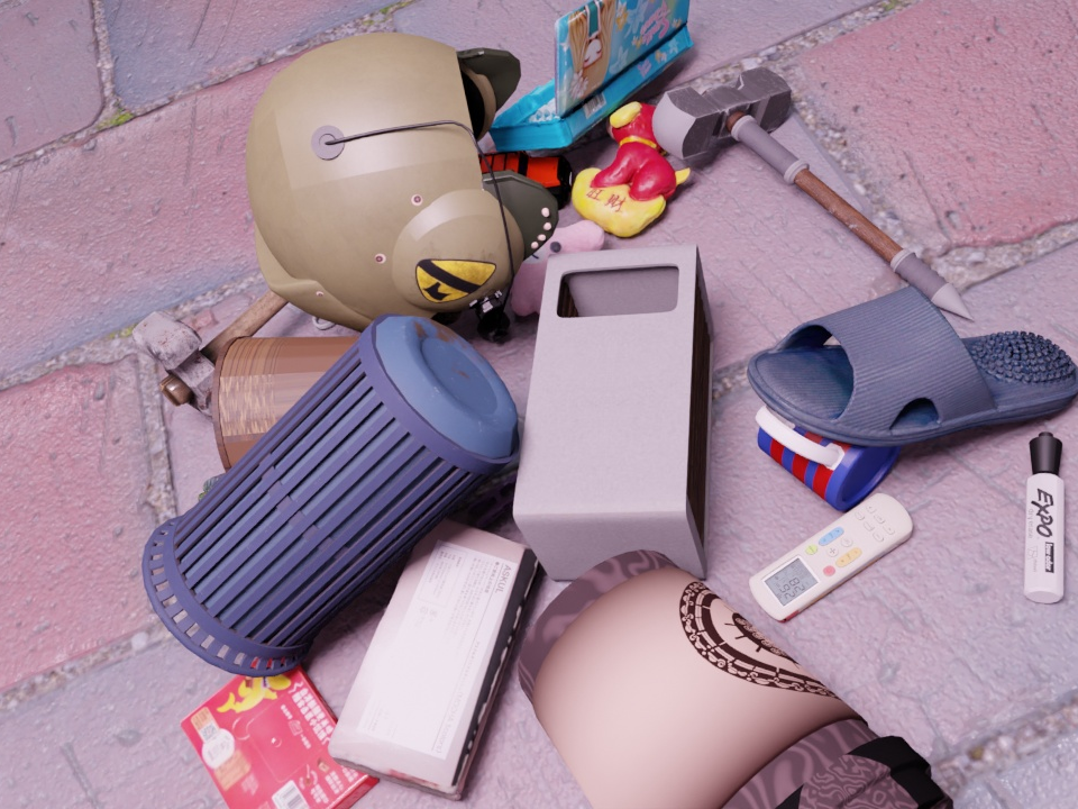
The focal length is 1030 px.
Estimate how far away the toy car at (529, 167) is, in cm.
97.3
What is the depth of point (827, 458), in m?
0.70
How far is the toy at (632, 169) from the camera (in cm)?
94.6
